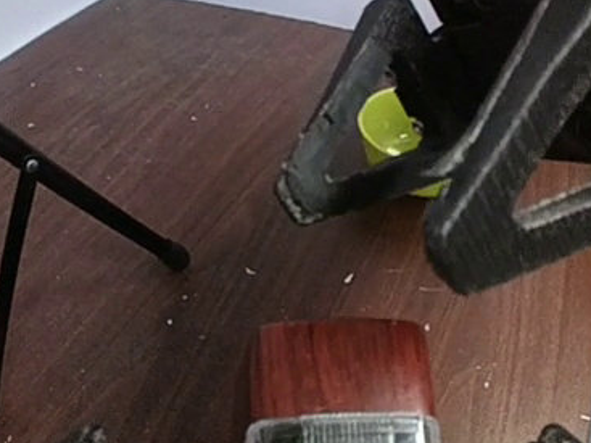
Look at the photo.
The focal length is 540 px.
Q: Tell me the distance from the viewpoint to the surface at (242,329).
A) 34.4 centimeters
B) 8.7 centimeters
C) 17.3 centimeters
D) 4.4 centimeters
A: A
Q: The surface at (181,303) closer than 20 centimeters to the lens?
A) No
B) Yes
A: A
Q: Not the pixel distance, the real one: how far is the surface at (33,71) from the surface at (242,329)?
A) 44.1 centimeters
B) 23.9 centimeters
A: A
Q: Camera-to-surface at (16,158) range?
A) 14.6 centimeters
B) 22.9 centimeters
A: B
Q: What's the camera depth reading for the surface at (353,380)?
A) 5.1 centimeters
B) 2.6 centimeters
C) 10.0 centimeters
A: C
